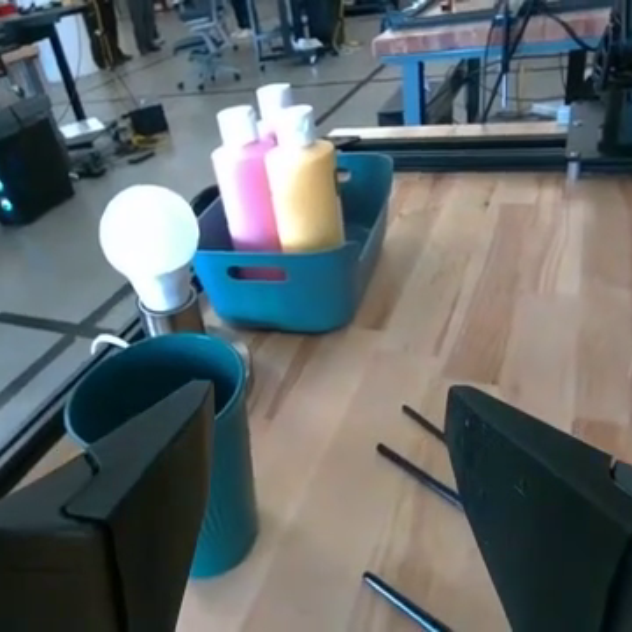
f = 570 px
the dark cup at (x=158, y=439) left or right of hand - Left.
the dark cup at (x=158, y=439) distance to camera - 8.0cm.
